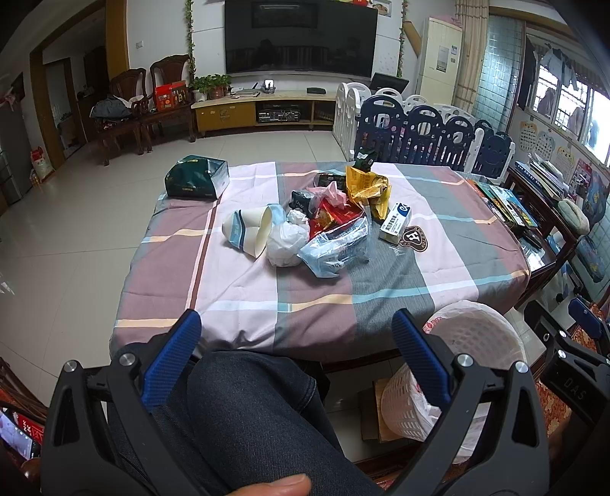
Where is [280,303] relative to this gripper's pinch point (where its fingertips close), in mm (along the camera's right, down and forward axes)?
(-23, 56, 232)

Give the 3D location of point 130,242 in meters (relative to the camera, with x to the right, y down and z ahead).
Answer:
(-0.983, -0.021, 1.156)

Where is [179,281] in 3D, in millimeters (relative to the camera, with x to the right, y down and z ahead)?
(-209, 65, 384)

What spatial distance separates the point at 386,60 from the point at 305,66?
3.422 ft

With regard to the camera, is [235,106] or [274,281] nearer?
[274,281]

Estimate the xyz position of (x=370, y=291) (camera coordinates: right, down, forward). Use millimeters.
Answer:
(129, 78, 380)

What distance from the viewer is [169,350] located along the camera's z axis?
0.075m

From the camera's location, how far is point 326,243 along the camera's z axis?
0.389 metres

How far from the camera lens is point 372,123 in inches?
58.71

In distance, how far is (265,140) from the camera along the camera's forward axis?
6.947 feet

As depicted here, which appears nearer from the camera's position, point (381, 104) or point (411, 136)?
point (381, 104)

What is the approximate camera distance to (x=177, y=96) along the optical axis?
185.9 centimetres

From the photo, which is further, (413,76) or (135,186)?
(413,76)

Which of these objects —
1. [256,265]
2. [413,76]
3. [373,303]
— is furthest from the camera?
[413,76]

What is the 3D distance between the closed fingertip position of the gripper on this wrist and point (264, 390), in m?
0.160

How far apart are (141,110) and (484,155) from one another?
11.599 ft

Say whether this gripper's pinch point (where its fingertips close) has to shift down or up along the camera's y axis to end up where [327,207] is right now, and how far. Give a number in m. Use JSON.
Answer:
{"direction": "up", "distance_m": 0.110}

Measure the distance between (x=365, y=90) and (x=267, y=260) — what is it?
2297 millimetres

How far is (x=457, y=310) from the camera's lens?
13.17 inches

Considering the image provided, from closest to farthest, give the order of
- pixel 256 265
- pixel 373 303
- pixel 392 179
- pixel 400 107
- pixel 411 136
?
pixel 373 303 → pixel 256 265 → pixel 392 179 → pixel 400 107 → pixel 411 136

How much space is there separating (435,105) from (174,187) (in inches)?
111.28

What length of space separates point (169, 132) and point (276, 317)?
116.29 inches

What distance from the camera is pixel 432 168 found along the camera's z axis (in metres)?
0.765

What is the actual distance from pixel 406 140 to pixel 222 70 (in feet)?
6.937

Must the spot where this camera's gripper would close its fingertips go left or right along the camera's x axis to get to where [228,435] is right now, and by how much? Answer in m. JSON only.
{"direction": "left", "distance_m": 0.066}

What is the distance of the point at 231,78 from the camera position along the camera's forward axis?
212.7cm

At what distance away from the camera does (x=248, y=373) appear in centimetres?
23.4
